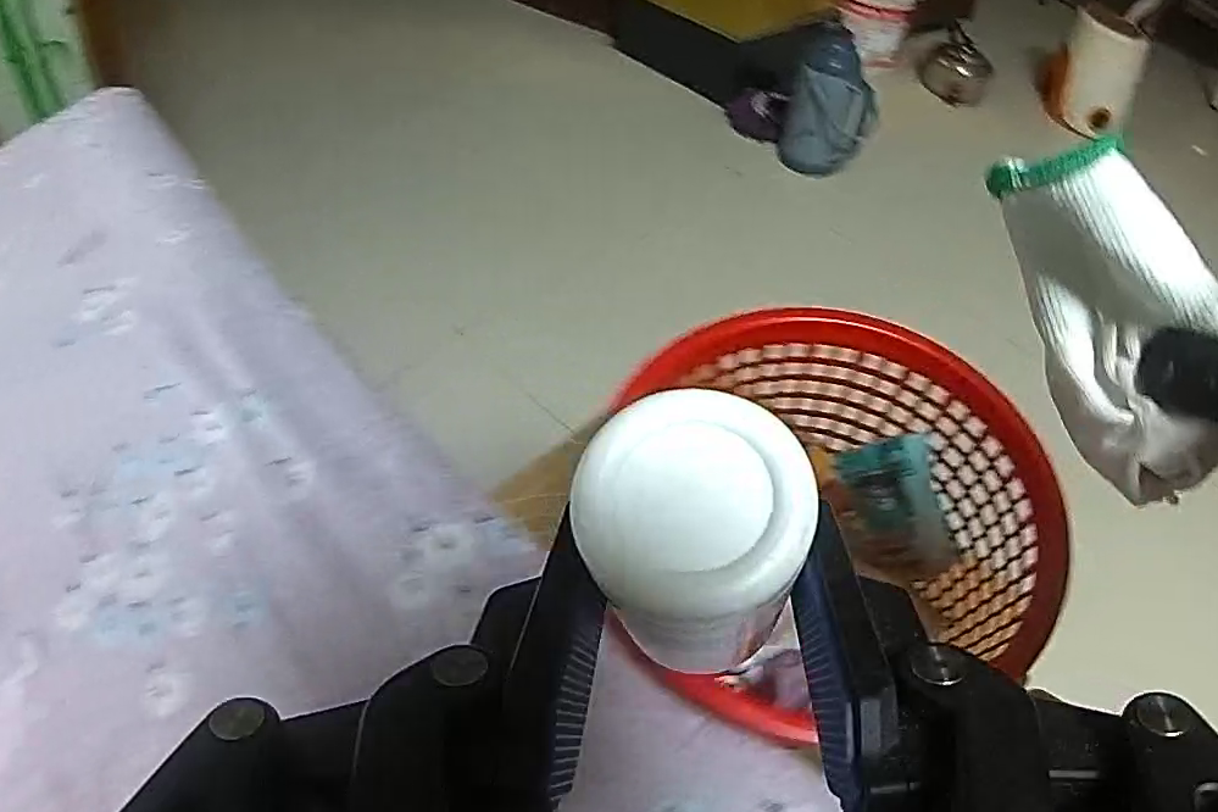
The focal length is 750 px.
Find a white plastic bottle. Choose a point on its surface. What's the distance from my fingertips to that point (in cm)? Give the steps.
Where the fingertips would meet: at (699, 524), depth ≈ 13.1 cm
White plastic bottle: at (694, 512), depth ≈ 8.3 cm
Ahead = object depth - fingertip depth = 8.3 - 13.1 = -4.8 cm
Right of the fingertips ≈ 0.0 cm
Down from the fingertips ≈ -1.4 cm
Total distance = √(ahead² + right² + down²) = √((-4.8)² + 0.0² + (-1.4)²) = 5.0 cm
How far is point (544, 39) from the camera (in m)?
2.228
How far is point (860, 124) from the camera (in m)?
1.738
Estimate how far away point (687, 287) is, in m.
1.521
